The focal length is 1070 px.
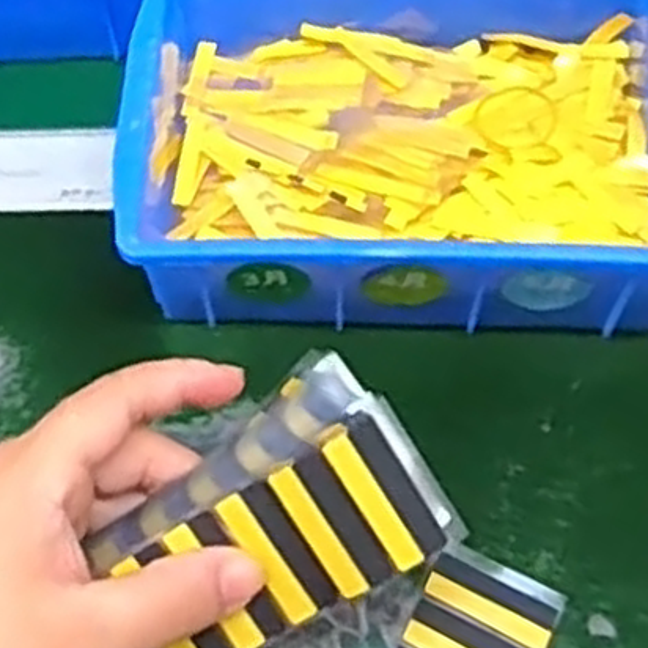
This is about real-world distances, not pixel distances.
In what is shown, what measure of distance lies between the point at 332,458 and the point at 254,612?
5.1 centimetres

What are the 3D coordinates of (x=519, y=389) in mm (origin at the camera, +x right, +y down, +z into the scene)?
(68, 22, 393)

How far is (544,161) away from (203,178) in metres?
0.12

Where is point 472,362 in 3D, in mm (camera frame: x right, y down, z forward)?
(53, 13, 397)

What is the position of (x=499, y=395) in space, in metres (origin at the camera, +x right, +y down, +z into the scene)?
(0.061, 0.025, 0.392)

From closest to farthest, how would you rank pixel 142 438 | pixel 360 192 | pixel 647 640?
pixel 142 438
pixel 647 640
pixel 360 192

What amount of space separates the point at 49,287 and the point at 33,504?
155mm

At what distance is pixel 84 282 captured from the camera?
1.365ft

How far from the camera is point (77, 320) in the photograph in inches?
16.06

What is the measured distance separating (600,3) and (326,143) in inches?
4.76

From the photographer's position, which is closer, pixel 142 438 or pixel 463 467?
pixel 142 438

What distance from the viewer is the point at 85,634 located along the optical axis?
0.872 ft

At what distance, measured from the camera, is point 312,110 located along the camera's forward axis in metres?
0.41

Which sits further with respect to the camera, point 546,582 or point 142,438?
point 546,582

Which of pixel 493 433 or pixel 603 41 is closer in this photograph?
pixel 493 433

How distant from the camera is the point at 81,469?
11.29 inches

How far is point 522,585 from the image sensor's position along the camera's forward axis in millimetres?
359

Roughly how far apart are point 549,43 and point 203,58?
138mm

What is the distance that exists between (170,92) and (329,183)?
81mm

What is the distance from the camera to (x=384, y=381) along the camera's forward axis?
38.9 centimetres

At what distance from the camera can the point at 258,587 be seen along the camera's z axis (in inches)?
11.45

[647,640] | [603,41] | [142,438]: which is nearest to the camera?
[142,438]

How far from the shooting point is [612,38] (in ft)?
1.41
